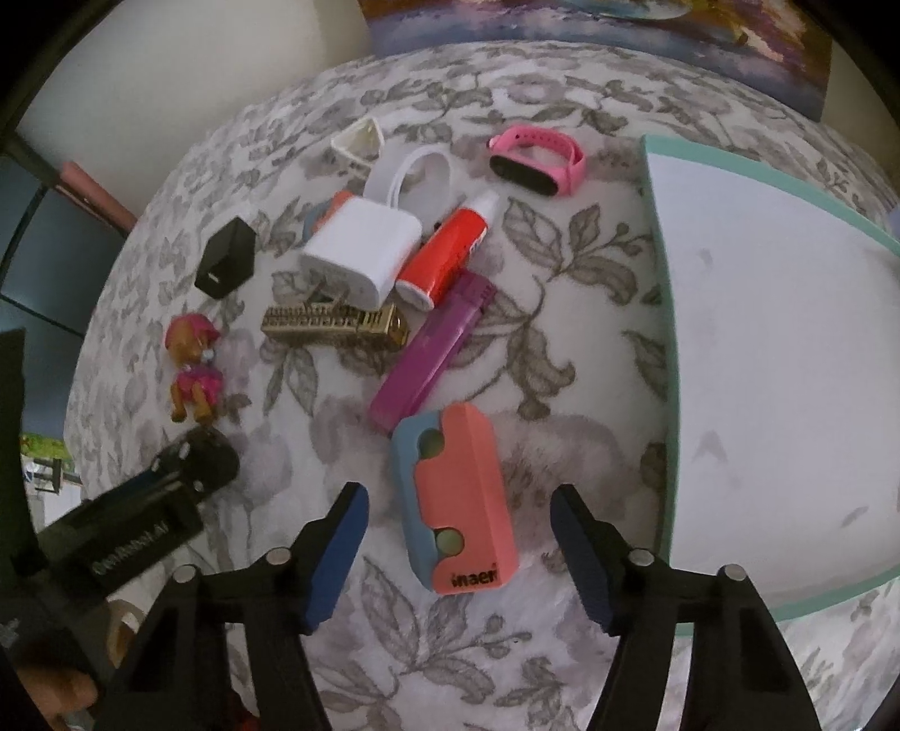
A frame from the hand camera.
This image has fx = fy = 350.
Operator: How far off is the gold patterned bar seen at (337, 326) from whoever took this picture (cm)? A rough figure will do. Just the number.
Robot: 15
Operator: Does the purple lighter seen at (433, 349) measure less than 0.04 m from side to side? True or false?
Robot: True.
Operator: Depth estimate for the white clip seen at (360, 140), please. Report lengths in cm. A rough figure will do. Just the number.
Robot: 15
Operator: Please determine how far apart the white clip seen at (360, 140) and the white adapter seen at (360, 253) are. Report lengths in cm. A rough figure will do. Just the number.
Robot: 10
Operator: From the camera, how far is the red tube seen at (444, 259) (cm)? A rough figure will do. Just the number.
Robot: 14
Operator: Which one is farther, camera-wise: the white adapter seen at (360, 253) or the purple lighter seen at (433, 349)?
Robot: purple lighter
